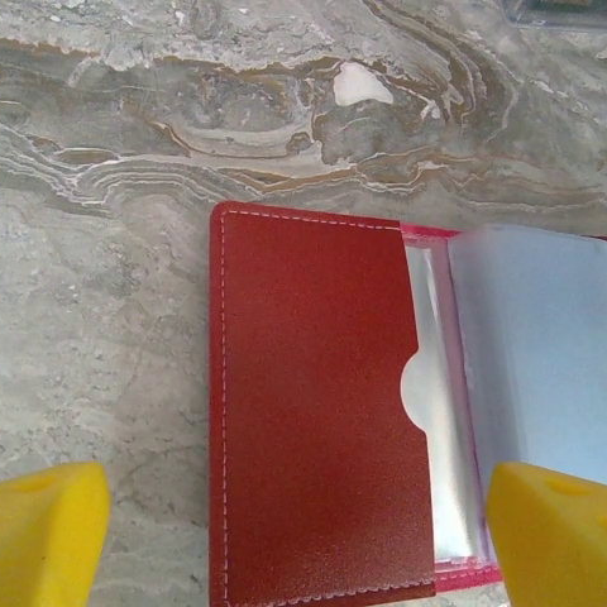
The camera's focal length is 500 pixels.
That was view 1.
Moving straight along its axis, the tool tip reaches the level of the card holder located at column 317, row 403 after 36 millimetres.
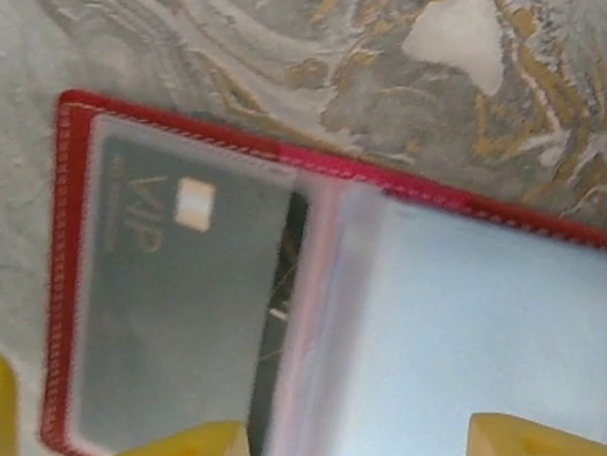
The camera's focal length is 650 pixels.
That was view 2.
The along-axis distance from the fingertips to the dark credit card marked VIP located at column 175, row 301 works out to 69 millimetres.
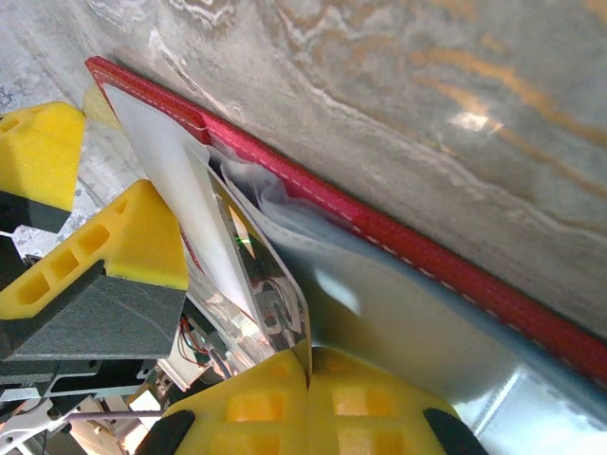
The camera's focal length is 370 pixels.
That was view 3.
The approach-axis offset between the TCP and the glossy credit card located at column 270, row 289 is 10 millimetres.
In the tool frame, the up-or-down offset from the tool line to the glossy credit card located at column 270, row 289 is 17 millimetres up.
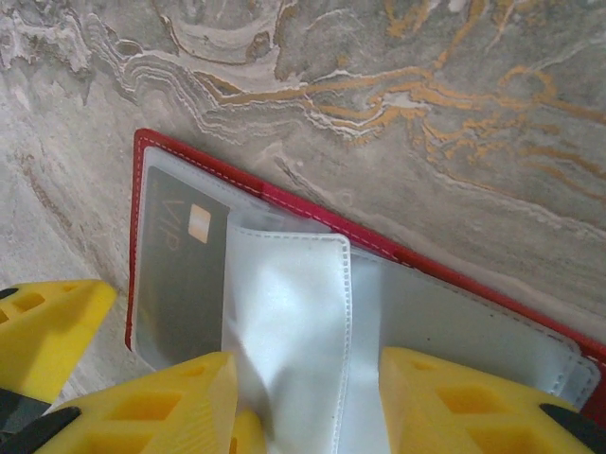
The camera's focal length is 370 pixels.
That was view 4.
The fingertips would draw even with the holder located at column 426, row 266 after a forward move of 6 millimetres.
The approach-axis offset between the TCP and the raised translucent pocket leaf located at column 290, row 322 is 10 millimetres.
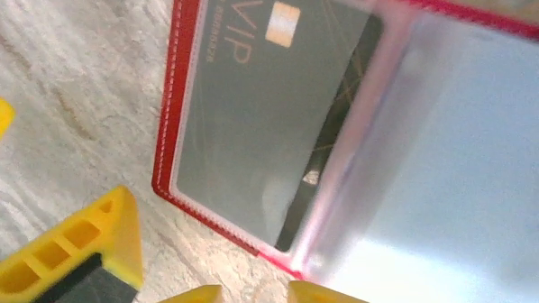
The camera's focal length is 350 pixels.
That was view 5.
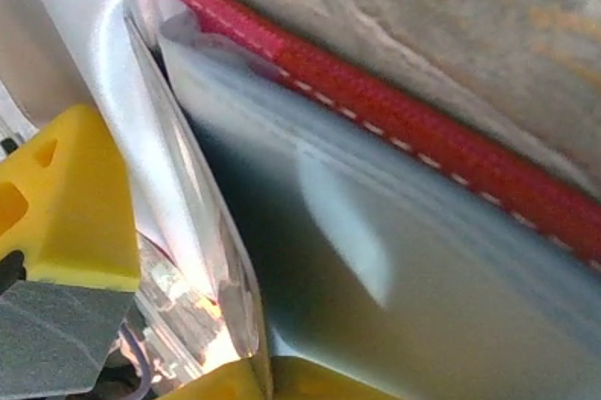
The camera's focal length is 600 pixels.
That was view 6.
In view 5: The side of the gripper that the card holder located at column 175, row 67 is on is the left.
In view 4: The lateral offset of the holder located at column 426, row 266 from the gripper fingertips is 28 millimetres to the right.
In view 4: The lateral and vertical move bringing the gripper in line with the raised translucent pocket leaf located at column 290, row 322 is 5 millimetres to the left and 6 millimetres up.
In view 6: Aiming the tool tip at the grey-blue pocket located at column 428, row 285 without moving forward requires 15 millimetres to the right and 35 millimetres up.
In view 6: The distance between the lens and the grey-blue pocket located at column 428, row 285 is 59 millimetres.
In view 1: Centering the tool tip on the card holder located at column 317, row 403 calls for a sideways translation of 5 millimetres to the right.
